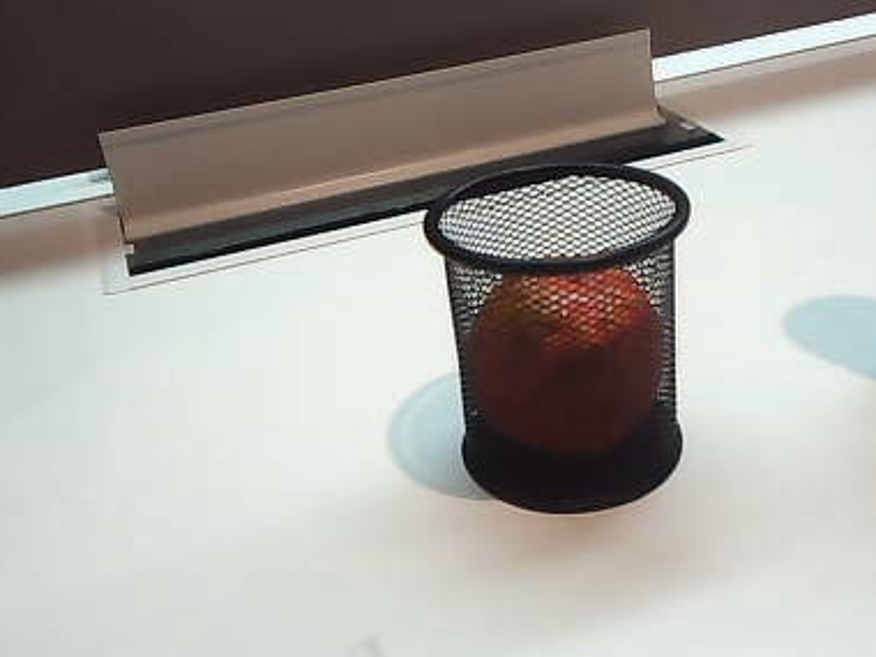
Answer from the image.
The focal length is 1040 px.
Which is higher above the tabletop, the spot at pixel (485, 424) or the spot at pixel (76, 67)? spot at pixel (76, 67)
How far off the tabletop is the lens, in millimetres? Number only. 238
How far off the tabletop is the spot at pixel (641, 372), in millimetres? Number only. 45
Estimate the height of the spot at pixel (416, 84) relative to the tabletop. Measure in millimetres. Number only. 49
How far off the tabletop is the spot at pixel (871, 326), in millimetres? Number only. 0
